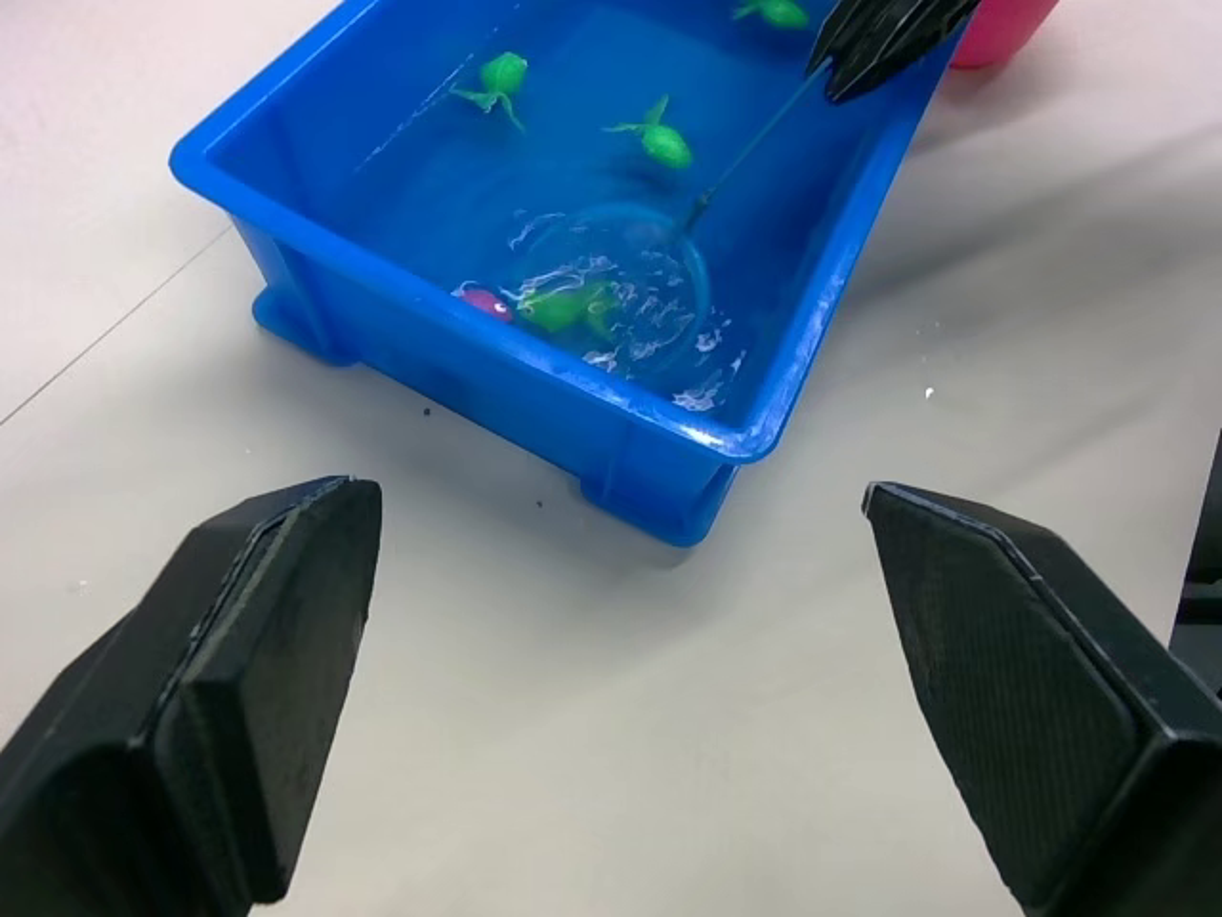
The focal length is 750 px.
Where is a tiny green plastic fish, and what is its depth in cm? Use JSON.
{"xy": [503, 75], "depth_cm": 30.0}
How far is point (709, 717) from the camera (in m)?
0.233
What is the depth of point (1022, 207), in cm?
34.5
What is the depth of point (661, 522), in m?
0.247
